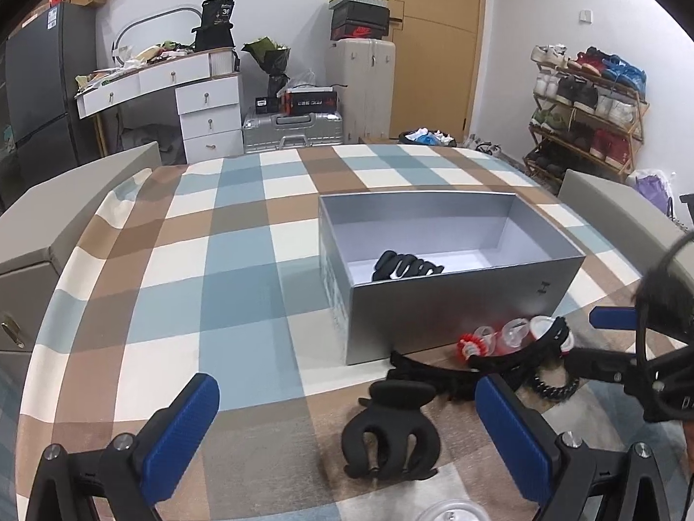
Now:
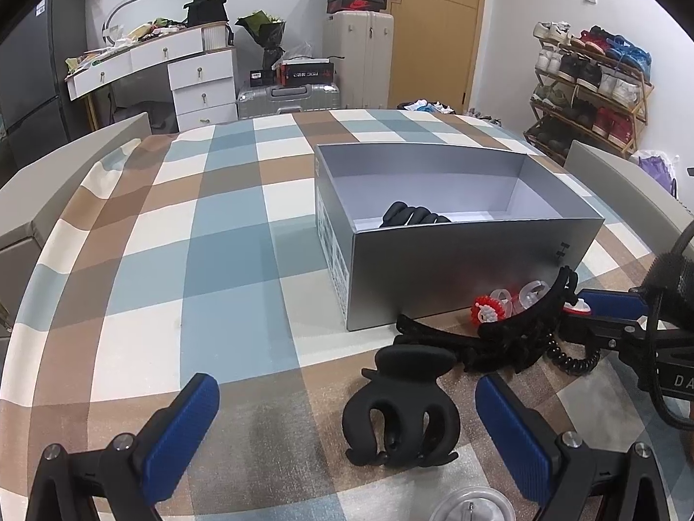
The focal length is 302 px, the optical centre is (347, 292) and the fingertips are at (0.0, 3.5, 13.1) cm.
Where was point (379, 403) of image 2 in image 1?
[371, 427]
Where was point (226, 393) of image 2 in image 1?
[239, 415]
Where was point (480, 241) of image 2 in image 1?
[465, 286]
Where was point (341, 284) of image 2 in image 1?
[341, 325]
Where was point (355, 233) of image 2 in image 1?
[352, 287]
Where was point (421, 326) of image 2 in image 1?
[411, 361]
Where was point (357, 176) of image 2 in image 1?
[356, 223]
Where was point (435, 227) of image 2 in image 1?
[421, 278]
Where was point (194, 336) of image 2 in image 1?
[210, 366]
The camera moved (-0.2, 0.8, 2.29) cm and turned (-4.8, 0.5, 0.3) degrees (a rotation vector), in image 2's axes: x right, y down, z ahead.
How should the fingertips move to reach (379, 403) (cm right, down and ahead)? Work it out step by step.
Match in image 1: (371, 427)
Lens distortion: small
Without the rotation = (371, 427) rotated by (4.8, -0.5, -0.3) degrees = (368, 397)
Parallax in x = 368 − 379 = -11 px
Pixels from centre = 368 − 347 = 21 px
Depth = (focal length × move right − pixels from centre × move ahead) ÷ parallax = (302 × (-0.2) − 21 × 2.29) ÷ (-11) = (-60.4 − 48.09) ÷ (-11) = -108.49 ÷ (-11) = 9.9 cm
Right of the camera ≈ 1.1 cm
Down from the camera ≈ 3.8 cm
From the fingertips = (right, down, depth) − fingertips = (1.1, 3.8, 9.9) − (0.0, 3.5, 13.1) = (1.1, 0.3, -3.2) cm
Between the fingers? maybe
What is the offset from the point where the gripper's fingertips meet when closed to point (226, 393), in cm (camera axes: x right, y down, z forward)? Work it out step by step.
Match in image 1: (239, 415)
Lens distortion: significant, but it mostly cancels in the depth
Without the rotation = (239, 415) rotated by (4.8, -0.5, -0.3) degrees = (240, 387)
Parallax in x = 240 − 226 = 14 px
Pixels from centre = 240 − 347 = -107 px
Depth = (focal length × move right − pixels from centre × move ahead) ÷ parallax = (302 × (-0.2) − (-107) × 2.29) ÷ 14 = (-60.4 − (-245.03)) ÷ 14 = 184.63 ÷ 14 = 13.2 cm
Right of the camera ≈ -5.8 cm
Down from the camera ≈ 4.9 cm
From the fingertips = (right, down, depth) − fingertips = (-5.8, 4.9, 13.2) − (0.0, 3.5, 13.1) = (-5.8, 1.4, 0.1) cm
Between the fingers? no
